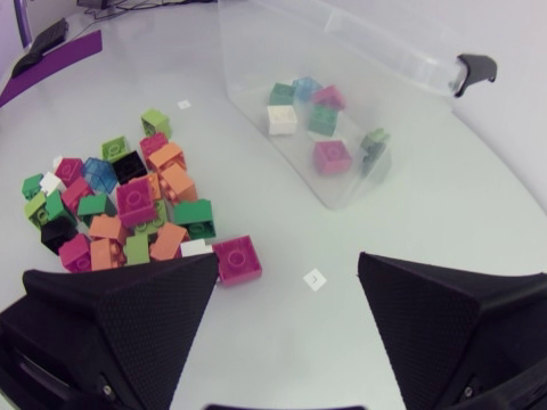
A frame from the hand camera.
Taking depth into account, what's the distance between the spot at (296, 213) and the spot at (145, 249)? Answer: ~14.3 cm
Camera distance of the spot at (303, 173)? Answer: ~26.6 cm
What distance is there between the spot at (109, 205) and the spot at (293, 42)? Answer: ~21.1 cm
